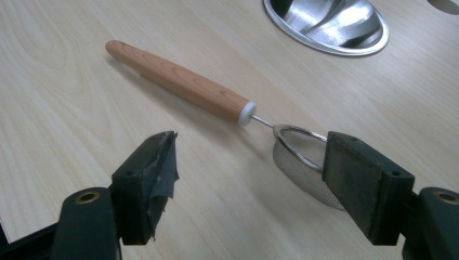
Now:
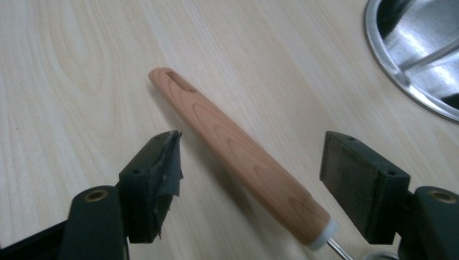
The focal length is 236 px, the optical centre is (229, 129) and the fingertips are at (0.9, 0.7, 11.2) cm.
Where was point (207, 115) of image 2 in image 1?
[155, 58]
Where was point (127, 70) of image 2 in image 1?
[86, 50]
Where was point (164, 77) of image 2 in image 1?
[117, 43]
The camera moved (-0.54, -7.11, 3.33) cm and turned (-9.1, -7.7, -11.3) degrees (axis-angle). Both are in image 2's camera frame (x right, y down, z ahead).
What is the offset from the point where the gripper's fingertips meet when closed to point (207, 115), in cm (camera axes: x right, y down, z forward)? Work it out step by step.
In image 1: (155, 58)
Lens distortion: small
With the camera's turn undone = (155, 58) rotated by (9.1, 7.7, 11.3) degrees = (204, 7)
Shift in y = 7 − 115 = -108 px
Pixels from centre = 7 − 129 = -122 px
Depth = (focal length × move down − pixels from centre × move ahead) / shift = (236 × (-7.11) − (-122) × 3.33) / (-108) = (-1677.96 − (-406.26)) / (-108) = -1271.7 / (-108) = 11.8 cm
Right of the camera = (x − centre x) × depth / focal length = (207 − 229) × 11.8 / 236 = -1.1 cm
Down from the camera = (y − centre y) × depth / focal length = (115 − 129) × 11.8 / 236 = -0.7 cm
From the fingertips = (right, down, depth) − fingertips = (-1.1, -0.7, 11.8) − (0.9, 0.7, 11.2) = (-2.0, -1.4, 0.6) cm
Would the fingertips close on that exact spot? maybe
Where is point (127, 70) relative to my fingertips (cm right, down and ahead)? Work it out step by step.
In image 1: (86, 50)
Lens distortion: small
With the camera's turn undone = (86, 50) rotated by (9.1, 7.7, 11.3) degrees = (139, -12)
Shift in y = -12 − 70 = -82 px
Pixels from centre = -12 − 129 = -141 px
Depth = (focal length × move down − pixels from centre × move ahead) / shift = (236 × (-7.11) − (-141) × 3.33) / (-82) = (-1677.96 − (-469.53)) / (-82) = -1208.43 / (-82) = 14.7 cm
Right of the camera = (x − centre x) × depth / focal length = (127 − 229) × 14.7 / 236 = -6.4 cm
Down from the camera = (y − centre y) × depth / focal length = (70 − 129) × 14.7 / 236 = -3.7 cm
From the fingertips = (right, down, depth) − fingertips = (-6.4, -3.7, 14.7) − (0.9, 0.7, 11.2) = (-7.3, -4.4, 3.5) cm
Would the fingertips close on that exact spot? no
